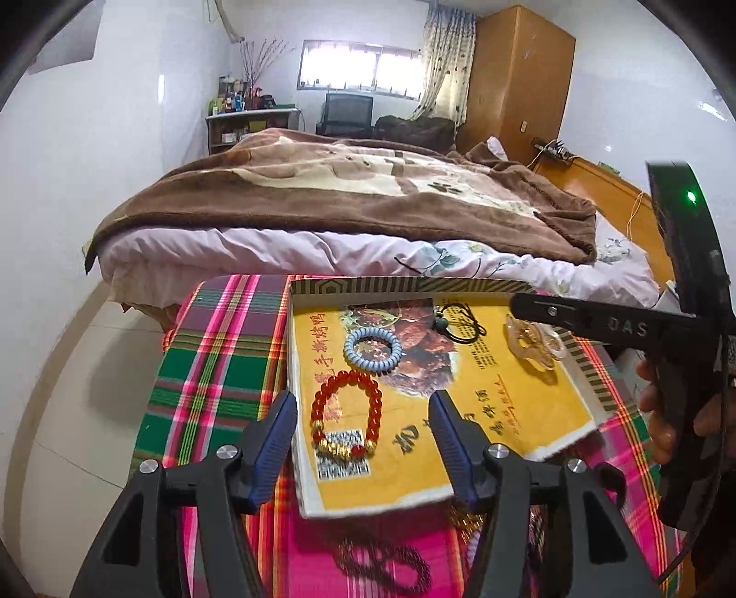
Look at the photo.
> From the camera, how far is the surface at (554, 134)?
145.8 centimeters
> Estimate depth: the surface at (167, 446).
17.2 centimeters
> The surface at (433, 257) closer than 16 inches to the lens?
no
